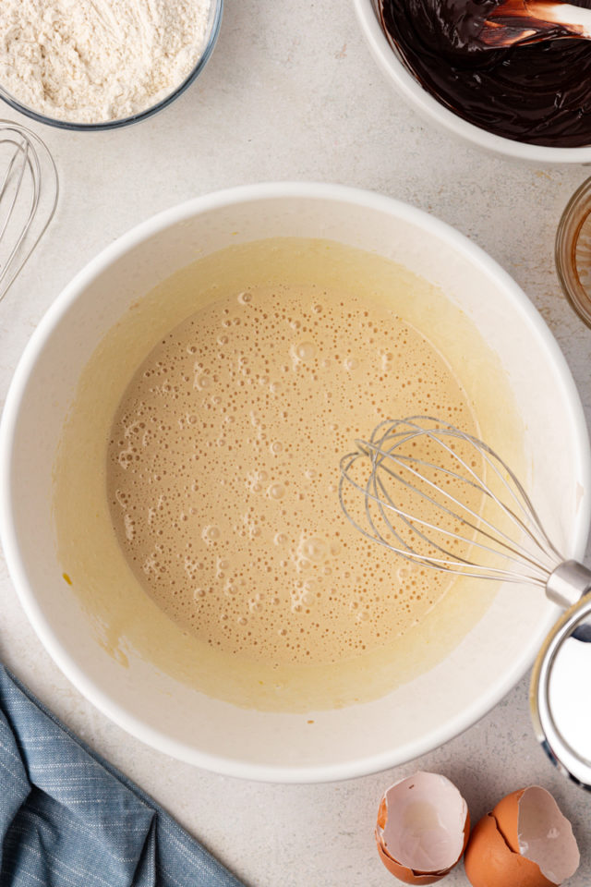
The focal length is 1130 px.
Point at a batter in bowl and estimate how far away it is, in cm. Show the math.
Location: (271, 473)
Endpoints: (254, 656), (290, 285)
Apparent size = √((290 - 254)² + (656 - 285)²) = 373 px
Physical size ≈ 16.7 cm
Distance from the camera = focal length · physical size / apparent size = 1130 · 16.7 / 373 = 50.6 cm
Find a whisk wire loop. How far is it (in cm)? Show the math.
Location: (444, 503)
Endpoints: (350, 453), (557, 564)
Apparent size = √((557 - 350)² + (564 - 453)²) = 235 px
Physical size ≈ 10.5 cm
Distance from the camera = focal length · physical size / apparent size = 1130 · 10.5 / 235 = 50.5 cm
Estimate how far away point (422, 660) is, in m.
0.490
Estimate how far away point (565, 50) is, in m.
0.468
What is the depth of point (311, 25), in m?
0.491
